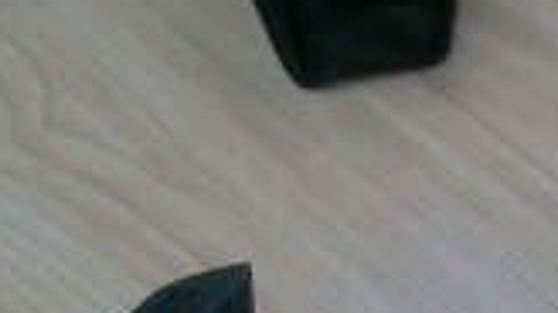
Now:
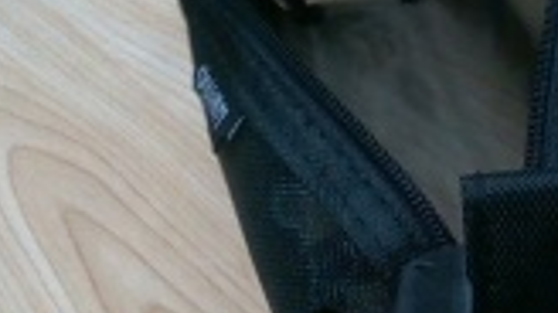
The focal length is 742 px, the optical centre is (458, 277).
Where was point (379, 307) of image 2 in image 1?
moved
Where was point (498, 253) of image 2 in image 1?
moved
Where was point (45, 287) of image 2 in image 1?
out of view
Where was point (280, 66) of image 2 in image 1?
moved
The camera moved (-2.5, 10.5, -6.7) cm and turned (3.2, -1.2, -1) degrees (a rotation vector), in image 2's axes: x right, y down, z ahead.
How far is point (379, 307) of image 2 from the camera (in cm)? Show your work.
Same point in image 1: it moved, so can't triangulate
Estimated depth ≈ 9.7 cm
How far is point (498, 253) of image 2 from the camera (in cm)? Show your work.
Same point in image 1: it moved, so can't triangulate
Estimated depth ≈ 8.9 cm
